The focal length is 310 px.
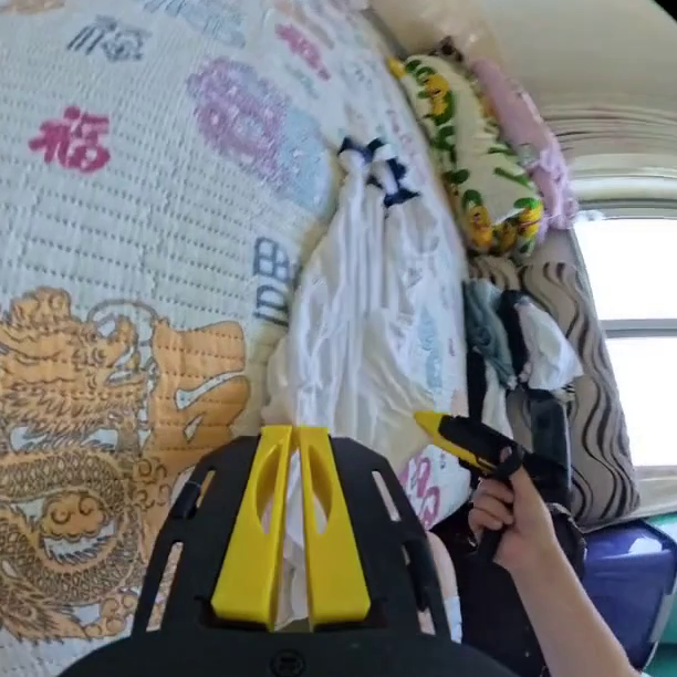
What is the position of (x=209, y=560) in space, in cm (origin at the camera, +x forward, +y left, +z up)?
(5.5, 3.0, -5.1)

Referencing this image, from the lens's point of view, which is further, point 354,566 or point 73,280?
point 73,280

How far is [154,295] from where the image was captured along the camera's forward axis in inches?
5.17

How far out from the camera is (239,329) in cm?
17.0

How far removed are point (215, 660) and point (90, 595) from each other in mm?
92

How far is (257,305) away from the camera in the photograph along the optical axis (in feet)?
0.608

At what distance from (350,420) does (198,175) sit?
8.05 inches

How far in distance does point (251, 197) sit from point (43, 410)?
6.97 inches

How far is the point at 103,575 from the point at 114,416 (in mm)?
68

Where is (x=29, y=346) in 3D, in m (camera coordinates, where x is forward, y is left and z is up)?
(0.080, 0.114, 0.006)

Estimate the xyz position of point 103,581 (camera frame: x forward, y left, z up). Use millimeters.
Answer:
(72, 92, -90)

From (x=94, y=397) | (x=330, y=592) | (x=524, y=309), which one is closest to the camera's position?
(x=330, y=592)

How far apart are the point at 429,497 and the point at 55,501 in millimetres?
420

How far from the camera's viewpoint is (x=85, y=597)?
62mm

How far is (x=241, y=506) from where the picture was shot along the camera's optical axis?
73 mm

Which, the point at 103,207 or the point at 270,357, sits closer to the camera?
the point at 103,207

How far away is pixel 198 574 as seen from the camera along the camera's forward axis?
2.01 inches

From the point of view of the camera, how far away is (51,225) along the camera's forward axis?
0.308ft

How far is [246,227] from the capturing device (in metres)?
0.191

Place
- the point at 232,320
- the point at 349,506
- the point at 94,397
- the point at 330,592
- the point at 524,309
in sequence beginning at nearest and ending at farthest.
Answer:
the point at 330,592, the point at 349,506, the point at 94,397, the point at 232,320, the point at 524,309

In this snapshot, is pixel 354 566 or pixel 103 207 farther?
pixel 103 207

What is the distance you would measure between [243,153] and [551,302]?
1.144 metres

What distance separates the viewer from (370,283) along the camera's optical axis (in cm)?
30.1
